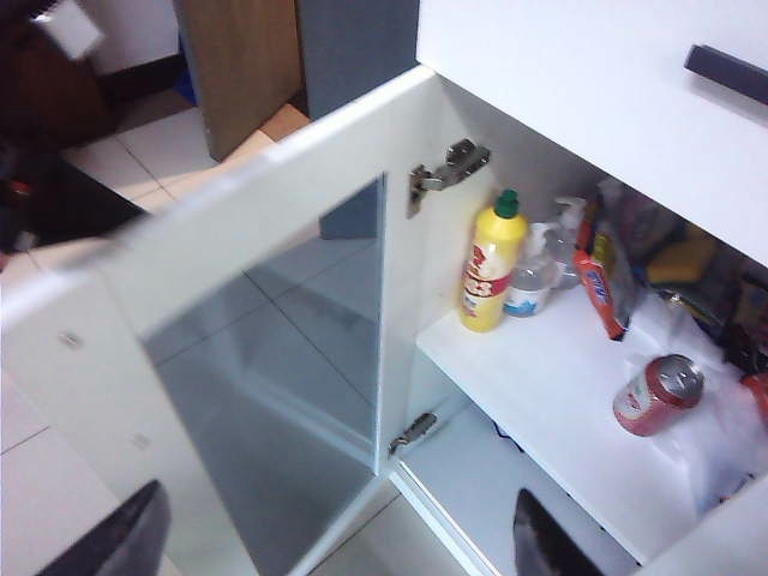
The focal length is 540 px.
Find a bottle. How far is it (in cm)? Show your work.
Location: (499, 225)
Edge pixels: (471, 254), (512, 266)
Span in pixels = sqrt((512 - 471)^2 + (266 - 254)^2) = 43 px
Real span ≈ 5.4 cm
Distance from the camera = focal length * real span / span in pixels = 540 * 5.4 / 43 = 67.8 cm
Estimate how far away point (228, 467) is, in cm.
54.0
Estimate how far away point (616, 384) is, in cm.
73.6
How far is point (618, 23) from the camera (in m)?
0.326
